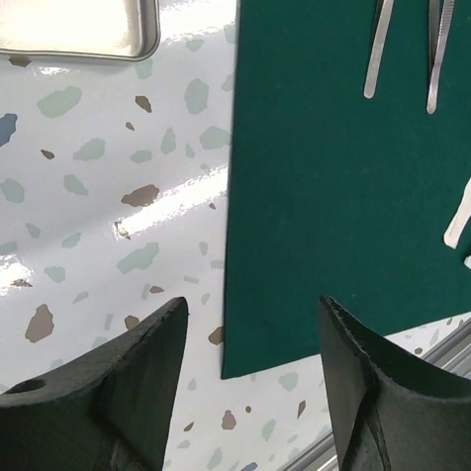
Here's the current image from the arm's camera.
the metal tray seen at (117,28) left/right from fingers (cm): left: 6.8
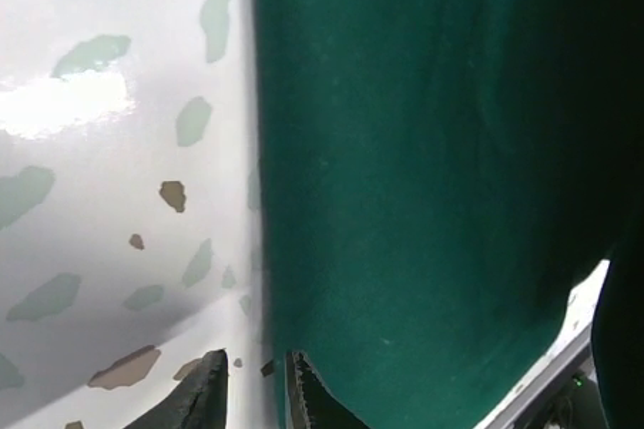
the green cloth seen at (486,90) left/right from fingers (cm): right: 8.4
